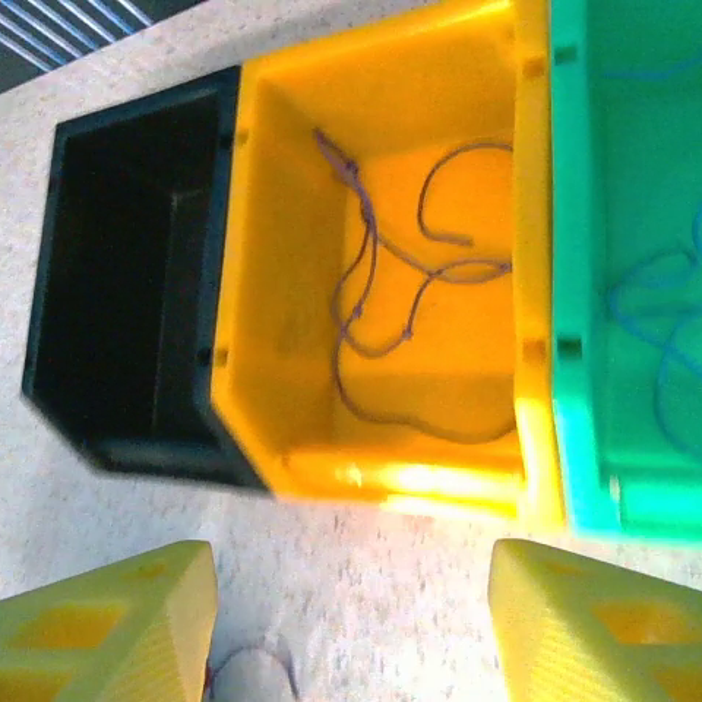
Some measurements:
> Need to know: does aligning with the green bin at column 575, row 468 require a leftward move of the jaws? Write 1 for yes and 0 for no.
0
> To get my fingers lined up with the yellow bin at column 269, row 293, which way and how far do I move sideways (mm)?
32mm left
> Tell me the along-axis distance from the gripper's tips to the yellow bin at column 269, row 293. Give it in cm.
15.3cm
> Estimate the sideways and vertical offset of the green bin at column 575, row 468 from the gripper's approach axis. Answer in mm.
68mm right, then 33mm down
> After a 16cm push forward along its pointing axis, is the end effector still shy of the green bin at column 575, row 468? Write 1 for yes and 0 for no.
0
